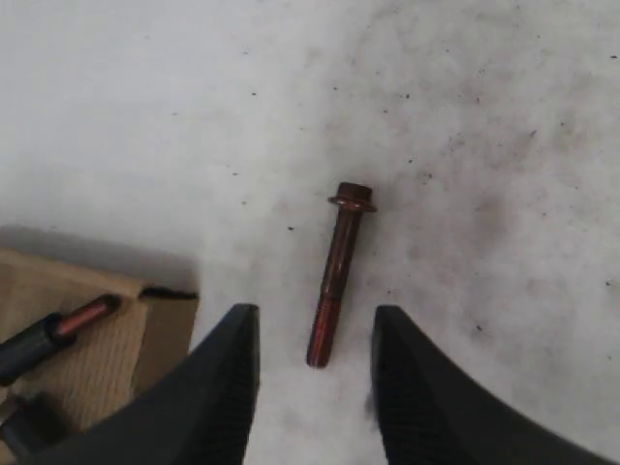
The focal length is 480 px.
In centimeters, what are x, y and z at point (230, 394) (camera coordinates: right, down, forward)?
(-1.5, 3.5, 9.2)

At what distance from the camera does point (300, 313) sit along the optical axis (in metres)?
0.203

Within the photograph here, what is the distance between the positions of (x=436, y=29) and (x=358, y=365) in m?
0.146

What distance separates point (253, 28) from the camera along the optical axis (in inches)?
9.35

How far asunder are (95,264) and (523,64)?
0.708ft

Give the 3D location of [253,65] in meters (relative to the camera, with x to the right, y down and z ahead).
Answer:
(-0.028, -0.071, 0.233)

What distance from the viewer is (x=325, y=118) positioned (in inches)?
8.51

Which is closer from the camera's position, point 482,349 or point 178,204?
point 482,349

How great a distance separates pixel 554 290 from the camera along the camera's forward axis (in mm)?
175

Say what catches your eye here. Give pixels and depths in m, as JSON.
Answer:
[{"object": "bolt", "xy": [339, 276], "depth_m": 0.191}, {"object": "bench", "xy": [504, 116], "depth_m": 0.192}]

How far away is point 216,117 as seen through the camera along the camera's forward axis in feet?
0.768

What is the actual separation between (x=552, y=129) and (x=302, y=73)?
0.359ft

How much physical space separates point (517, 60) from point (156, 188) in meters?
0.173

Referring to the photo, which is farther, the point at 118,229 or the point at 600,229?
the point at 118,229

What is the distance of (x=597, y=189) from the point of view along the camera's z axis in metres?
0.177

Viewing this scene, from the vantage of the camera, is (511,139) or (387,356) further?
(511,139)

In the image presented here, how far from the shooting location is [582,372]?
16.8 cm

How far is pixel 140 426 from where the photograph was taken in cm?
6.7
